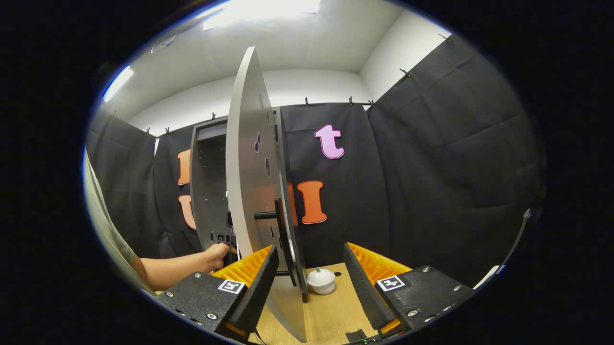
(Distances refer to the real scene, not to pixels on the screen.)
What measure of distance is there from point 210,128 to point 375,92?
5.668 feet

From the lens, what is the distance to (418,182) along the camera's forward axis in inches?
28.94

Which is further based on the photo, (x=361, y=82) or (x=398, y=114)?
(x=361, y=82)

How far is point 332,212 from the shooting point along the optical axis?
871 mm

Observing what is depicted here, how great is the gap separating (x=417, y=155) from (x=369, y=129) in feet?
1.370

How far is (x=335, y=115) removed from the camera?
39.72 inches

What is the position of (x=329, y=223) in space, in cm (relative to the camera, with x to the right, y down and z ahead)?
(12.7, 31.4, 85.7)

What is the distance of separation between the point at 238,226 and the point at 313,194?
0.756 metres

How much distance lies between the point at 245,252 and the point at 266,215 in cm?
5.9

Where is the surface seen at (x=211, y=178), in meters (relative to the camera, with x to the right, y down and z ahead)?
(-0.404, 0.008, 0.552)

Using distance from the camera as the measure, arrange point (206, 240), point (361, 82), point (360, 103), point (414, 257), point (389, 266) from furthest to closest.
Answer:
1. point (361, 82)
2. point (360, 103)
3. point (414, 257)
4. point (206, 240)
5. point (389, 266)

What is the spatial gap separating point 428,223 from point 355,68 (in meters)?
2.237

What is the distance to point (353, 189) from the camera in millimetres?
906

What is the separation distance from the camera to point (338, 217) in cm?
86.7

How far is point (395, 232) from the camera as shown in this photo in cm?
83.6

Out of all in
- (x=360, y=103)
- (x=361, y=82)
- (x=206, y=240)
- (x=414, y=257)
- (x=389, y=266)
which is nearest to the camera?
(x=389, y=266)

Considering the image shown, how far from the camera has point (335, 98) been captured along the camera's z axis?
1401mm

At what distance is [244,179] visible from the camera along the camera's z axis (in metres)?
0.158

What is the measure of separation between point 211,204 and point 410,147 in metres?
1.113

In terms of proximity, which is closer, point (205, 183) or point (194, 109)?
point (205, 183)

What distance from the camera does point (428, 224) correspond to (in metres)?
0.649

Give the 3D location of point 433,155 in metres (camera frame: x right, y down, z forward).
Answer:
(0.687, -0.132, 0.626)

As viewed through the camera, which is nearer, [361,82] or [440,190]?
[440,190]
